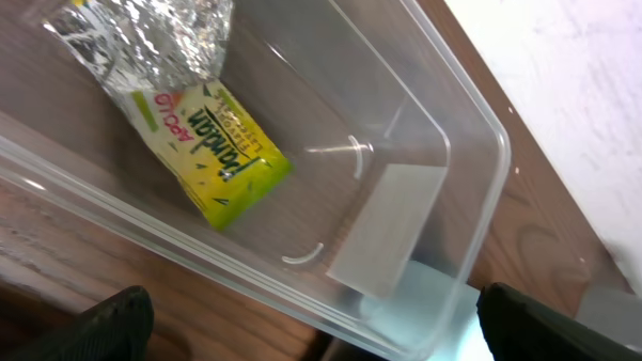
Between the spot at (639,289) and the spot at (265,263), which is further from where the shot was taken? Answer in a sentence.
Of the spot at (265,263) and the spot at (639,289), the one with the larger depth is the spot at (639,289).

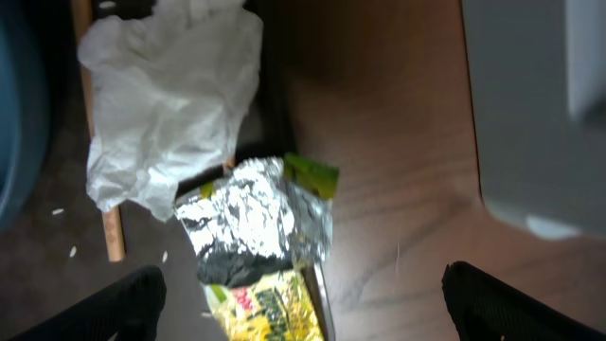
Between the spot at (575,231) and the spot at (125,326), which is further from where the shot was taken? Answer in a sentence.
Of the spot at (125,326) and the spot at (575,231), the one with the larger depth is the spot at (575,231).

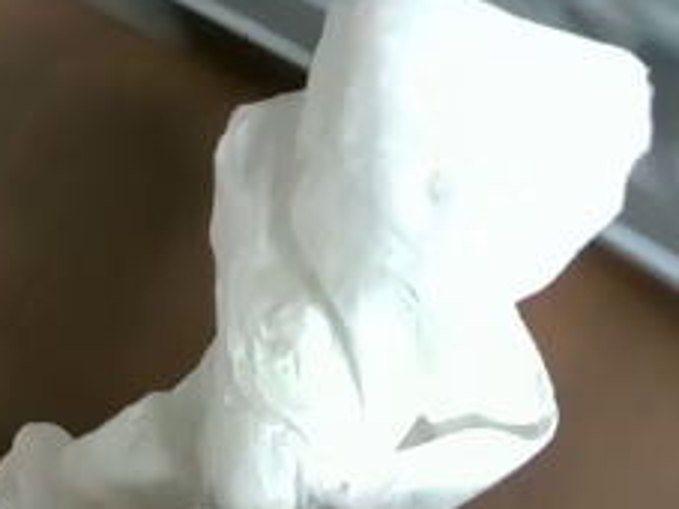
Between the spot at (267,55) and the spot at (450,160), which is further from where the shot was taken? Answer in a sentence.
Of the spot at (450,160) and the spot at (267,55), the one with the larger depth is the spot at (267,55).

